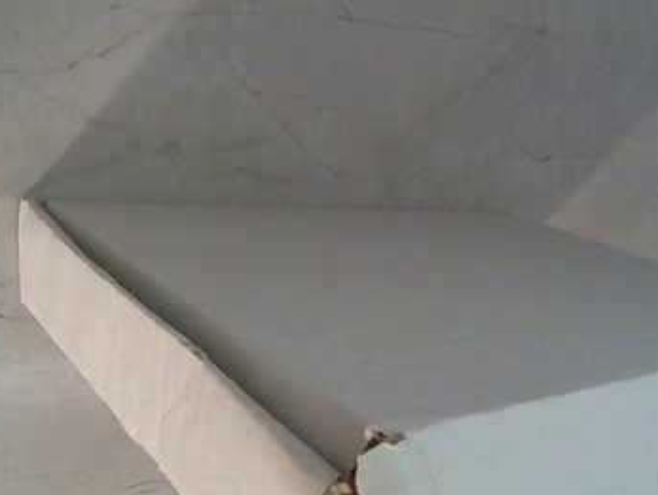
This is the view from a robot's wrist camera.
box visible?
yes

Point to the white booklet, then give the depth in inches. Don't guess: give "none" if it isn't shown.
none

